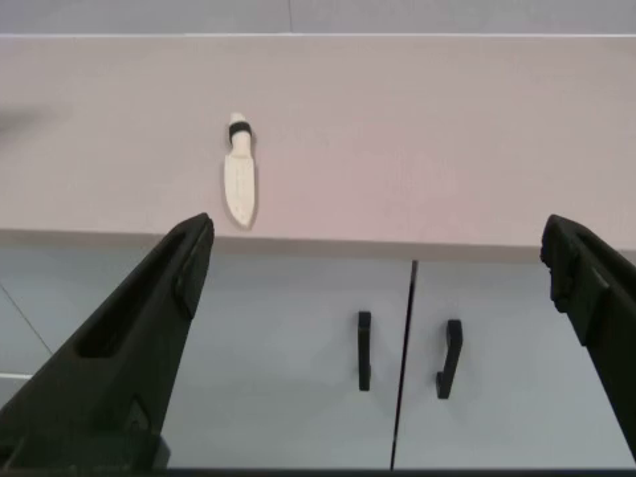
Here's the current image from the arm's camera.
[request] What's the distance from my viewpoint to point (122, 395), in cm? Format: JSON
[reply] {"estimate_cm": 7.5}
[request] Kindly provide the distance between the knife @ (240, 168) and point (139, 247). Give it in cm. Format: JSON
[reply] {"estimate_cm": 10.6}
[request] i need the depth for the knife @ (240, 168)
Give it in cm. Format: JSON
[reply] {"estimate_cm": 38.6}
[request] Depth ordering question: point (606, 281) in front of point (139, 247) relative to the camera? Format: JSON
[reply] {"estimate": true}
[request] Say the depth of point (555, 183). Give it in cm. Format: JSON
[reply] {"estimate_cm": 35.4}
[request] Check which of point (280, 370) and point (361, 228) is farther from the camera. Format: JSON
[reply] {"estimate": "point (280, 370)"}
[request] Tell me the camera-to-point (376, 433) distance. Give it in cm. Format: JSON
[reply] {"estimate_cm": 51.0}
